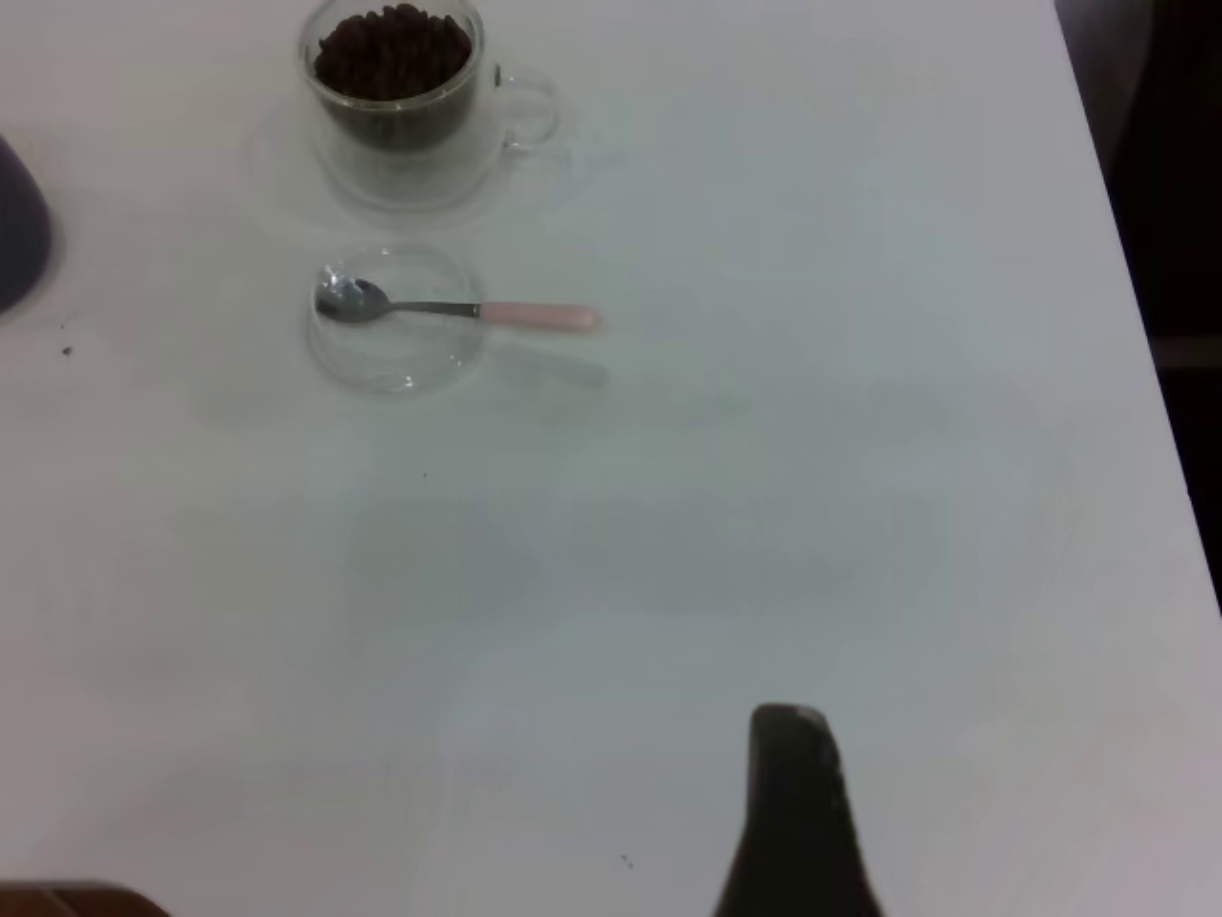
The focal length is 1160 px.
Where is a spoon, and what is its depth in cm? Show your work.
Location: (350, 300)
Edge pixels: (315, 297), (594, 311)
Size in pixels = √((594 − 315)² + (311 − 297)²) = 279 px
True size ≈ 13.4 cm
Distance = focal length × true size ÷ size in pixels = 1160 × 13.4 ÷ 279 = 55.7 cm
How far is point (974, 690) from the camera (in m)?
0.469
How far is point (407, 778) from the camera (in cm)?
45.4
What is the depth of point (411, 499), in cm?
51.0
